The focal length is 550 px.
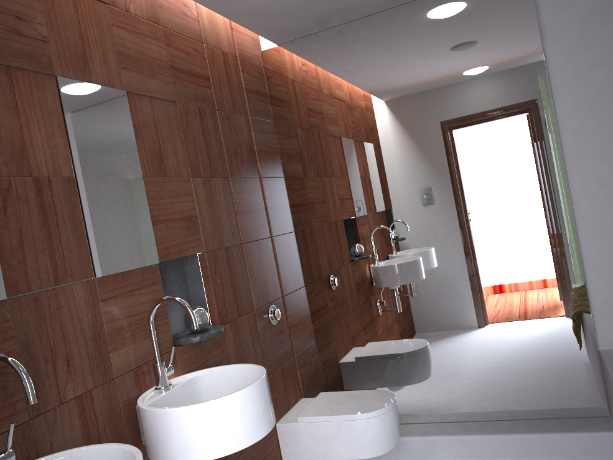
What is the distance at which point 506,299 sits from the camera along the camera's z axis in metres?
2.76

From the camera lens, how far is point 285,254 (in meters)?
2.98

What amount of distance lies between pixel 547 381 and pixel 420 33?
1853 mm

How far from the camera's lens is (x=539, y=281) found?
8.84 ft

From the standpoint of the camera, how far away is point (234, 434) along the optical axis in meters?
1.61

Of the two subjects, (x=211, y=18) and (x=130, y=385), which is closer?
(x=130, y=385)

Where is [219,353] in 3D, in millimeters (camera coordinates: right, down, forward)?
(-358, 508, 2271)

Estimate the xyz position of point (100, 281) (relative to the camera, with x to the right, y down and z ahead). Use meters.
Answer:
(-0.65, 0.16, 1.73)

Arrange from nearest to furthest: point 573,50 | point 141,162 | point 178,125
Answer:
point 141,162
point 178,125
point 573,50

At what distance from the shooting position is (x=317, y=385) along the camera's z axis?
3.08 meters

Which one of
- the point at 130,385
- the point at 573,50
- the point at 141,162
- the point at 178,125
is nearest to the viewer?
the point at 130,385

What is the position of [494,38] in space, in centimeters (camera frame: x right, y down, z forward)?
(91, -93, 267)

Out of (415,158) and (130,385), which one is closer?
(130,385)

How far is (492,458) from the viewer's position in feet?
8.85

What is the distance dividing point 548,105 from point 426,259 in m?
0.95

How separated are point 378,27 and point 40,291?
6.99 ft

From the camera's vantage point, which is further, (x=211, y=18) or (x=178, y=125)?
(x=211, y=18)

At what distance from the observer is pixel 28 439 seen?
1421mm

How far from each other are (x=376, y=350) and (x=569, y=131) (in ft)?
4.88

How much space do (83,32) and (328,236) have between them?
1665mm

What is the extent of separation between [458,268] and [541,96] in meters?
0.93

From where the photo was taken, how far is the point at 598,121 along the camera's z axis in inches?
101

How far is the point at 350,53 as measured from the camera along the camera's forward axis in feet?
9.66
